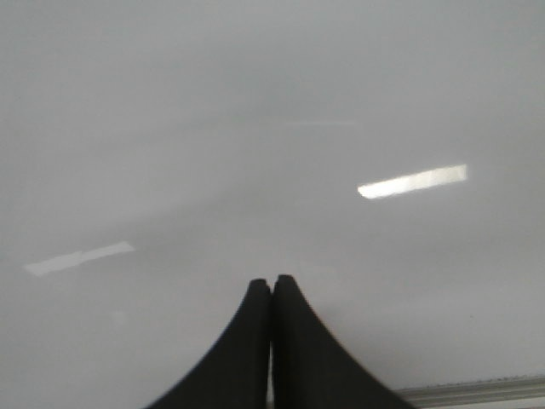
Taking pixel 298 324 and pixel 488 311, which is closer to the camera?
pixel 298 324

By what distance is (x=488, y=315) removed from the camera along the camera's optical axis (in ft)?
0.665

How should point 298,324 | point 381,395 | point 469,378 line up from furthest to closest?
1. point 469,378
2. point 298,324
3. point 381,395

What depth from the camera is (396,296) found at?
0.214 meters

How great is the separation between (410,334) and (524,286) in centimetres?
6.0

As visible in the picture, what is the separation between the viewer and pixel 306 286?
0.734 ft

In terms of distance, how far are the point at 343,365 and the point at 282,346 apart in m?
0.017

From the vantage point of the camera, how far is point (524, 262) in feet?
0.681

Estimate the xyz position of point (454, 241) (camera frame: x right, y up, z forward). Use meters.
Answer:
(0.092, -0.024, 0.216)

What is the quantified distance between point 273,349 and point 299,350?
0.020 meters

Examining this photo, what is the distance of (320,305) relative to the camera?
0.221 meters

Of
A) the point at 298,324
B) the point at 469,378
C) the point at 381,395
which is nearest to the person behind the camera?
the point at 381,395

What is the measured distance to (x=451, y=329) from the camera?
8.00 inches

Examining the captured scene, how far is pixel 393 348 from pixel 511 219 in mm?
88

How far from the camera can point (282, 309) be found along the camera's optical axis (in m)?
0.094

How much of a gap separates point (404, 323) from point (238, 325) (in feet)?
0.475

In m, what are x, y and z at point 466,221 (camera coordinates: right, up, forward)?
(0.099, -0.013, 0.217)

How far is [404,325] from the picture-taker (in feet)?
0.682

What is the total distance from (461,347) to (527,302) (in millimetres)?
38

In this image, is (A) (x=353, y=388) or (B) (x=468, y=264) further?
(B) (x=468, y=264)

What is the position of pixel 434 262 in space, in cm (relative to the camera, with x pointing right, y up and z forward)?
(8.1, -3.4, 21.5)

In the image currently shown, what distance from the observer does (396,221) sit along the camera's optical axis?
0.222 metres

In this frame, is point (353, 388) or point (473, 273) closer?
point (353, 388)
